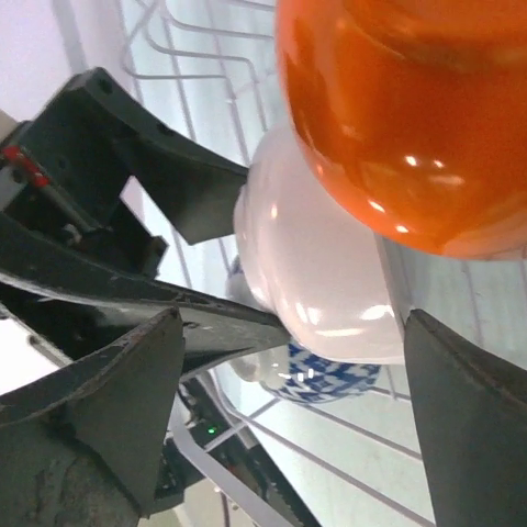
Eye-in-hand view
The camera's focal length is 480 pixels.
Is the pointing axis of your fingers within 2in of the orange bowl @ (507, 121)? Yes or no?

No

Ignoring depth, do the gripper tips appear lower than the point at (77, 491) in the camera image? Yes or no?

No

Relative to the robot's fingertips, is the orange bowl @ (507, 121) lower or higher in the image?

Higher

